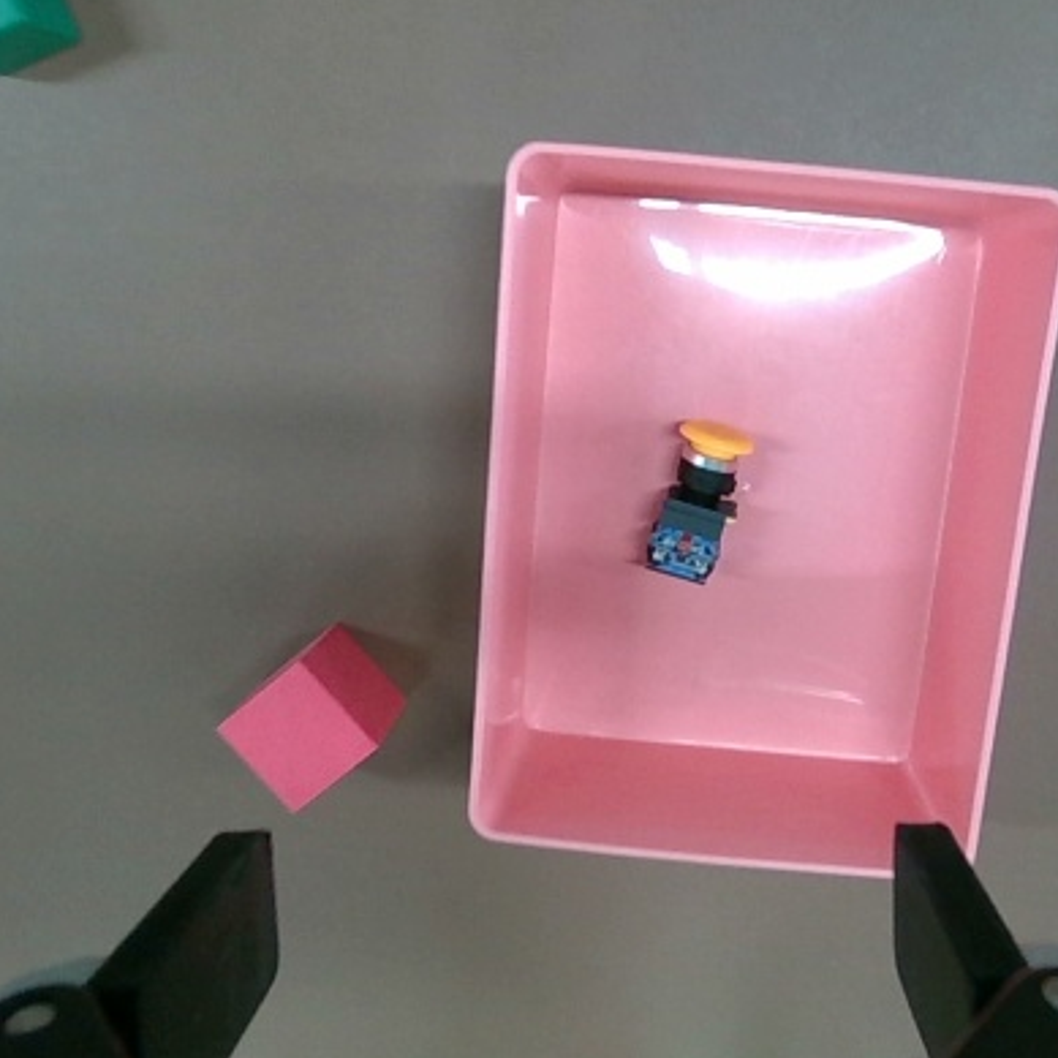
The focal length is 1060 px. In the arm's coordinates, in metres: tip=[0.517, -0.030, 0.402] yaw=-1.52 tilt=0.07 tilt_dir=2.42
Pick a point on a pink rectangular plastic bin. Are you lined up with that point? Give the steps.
Pink rectangular plastic bin: pixel (795, 703)
Spot straight below the gripper: (662, 448)
Gap right in the image: about 0.073 m
Gap up in the image: about -0.144 m
Image right, in the arm's axes = (cos(yaw), sin(yaw)) = (cos(-1.52), sin(-1.52)) = (0.051, -0.999)
Image up, in the arm's axes = (-sin(yaw), cos(yaw)) = (0.999, 0.051)
Move = gap right * image right + gap up * image up = 0.073 * (0.051, -0.999) + (-0.144) * (0.999, 0.051) = (-0.140, -0.080) m
Goal = tip + move = (0.517, -0.030) + (-0.140, -0.080) = (0.377, -0.110) m
Length of the move = sqrt((-0.140)^2 + (-0.080)^2) = 0.161 m
Lined up (within 0.02 m)? 0.161 >= 0.02, so no
